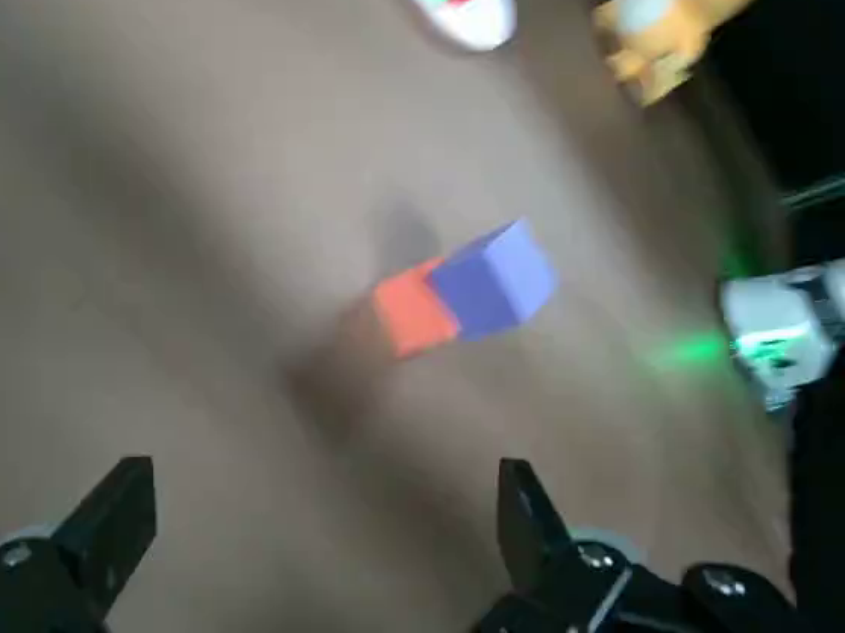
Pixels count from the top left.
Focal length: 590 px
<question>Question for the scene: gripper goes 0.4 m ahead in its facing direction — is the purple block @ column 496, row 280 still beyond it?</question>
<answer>no</answer>
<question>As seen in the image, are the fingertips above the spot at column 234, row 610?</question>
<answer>yes</answer>
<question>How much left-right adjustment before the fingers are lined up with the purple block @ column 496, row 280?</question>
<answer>right: 97 mm</answer>
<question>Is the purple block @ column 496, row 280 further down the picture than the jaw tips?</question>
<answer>no</answer>
